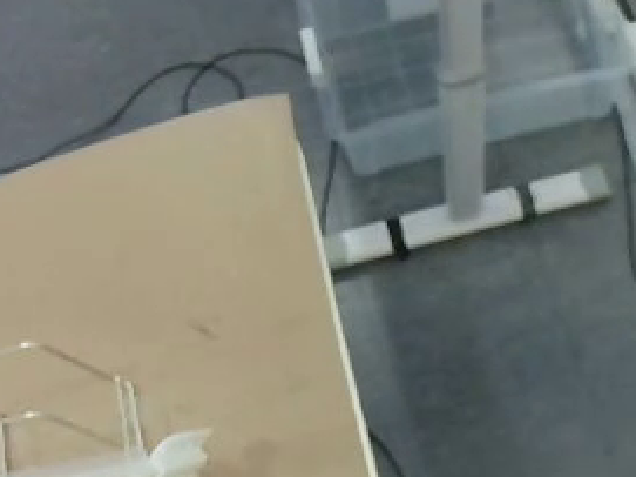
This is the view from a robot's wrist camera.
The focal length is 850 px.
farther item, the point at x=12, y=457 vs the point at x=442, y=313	The point at x=442, y=313.
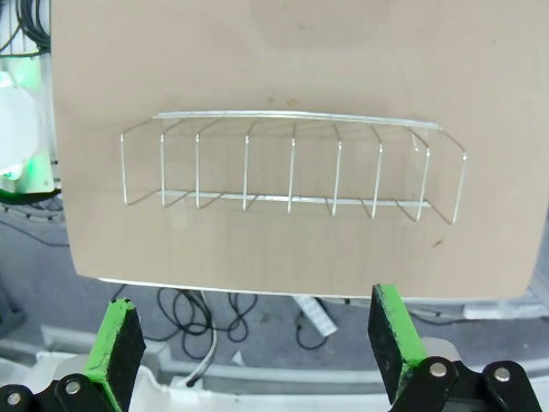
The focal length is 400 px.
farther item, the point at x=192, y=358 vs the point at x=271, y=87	The point at x=192, y=358.
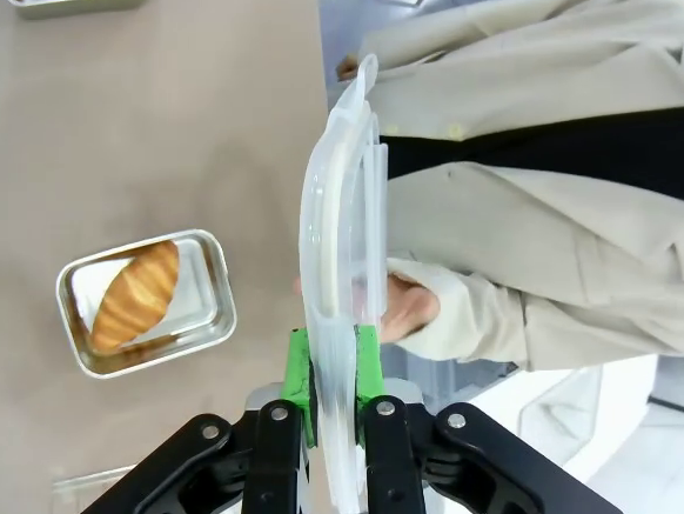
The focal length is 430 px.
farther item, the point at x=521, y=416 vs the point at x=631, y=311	The point at x=521, y=416.
